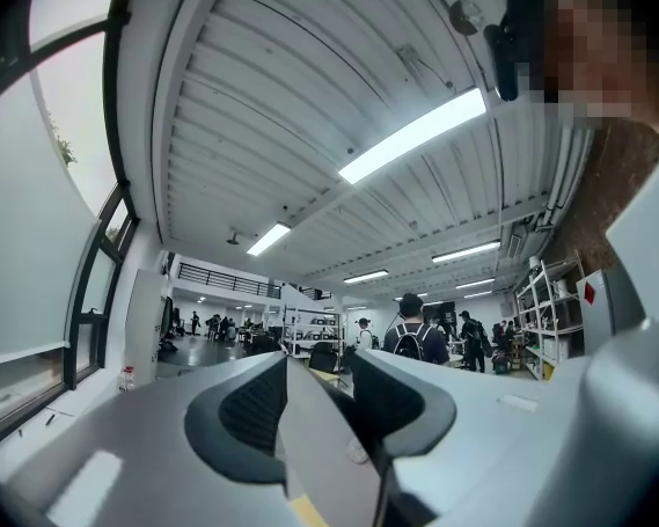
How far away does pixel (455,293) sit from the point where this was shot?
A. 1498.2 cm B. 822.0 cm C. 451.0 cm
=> C
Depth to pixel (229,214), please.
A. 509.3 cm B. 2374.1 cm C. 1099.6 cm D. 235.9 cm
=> D
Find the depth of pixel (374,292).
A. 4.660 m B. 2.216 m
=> A
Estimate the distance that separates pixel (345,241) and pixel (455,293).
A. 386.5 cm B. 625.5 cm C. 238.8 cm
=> A
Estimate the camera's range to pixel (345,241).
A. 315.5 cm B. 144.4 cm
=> A
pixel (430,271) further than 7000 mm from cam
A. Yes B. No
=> B
